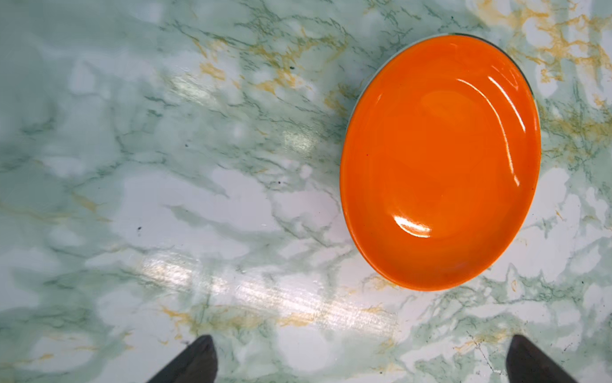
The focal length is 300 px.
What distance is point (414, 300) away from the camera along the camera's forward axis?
23.3 centimetres

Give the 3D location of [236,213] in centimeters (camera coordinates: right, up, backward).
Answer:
(-4.1, -1.3, -19.6)

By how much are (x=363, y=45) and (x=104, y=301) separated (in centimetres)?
21.1

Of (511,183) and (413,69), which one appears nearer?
(413,69)

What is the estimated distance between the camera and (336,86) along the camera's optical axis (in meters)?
0.184

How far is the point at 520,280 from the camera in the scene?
0.246 m

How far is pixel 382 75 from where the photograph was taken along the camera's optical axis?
164 mm

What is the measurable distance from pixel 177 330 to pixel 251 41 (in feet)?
0.569

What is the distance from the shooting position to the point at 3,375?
20.0 cm

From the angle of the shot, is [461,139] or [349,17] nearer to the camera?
[349,17]

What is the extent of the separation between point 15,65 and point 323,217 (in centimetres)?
17.0

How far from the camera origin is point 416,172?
7.84 inches

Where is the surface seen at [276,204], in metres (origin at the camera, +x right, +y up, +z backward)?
(-0.017, -0.007, -0.198)

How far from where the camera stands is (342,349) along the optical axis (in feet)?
0.766

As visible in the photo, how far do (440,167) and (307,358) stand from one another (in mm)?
165

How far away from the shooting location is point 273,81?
0.587 feet

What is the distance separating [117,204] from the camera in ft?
0.608

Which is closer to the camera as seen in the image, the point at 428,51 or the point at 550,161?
the point at 428,51

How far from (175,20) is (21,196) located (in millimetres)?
115

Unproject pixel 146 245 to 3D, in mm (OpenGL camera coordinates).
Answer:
(-91, -29, -193)

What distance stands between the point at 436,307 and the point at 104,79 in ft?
0.868
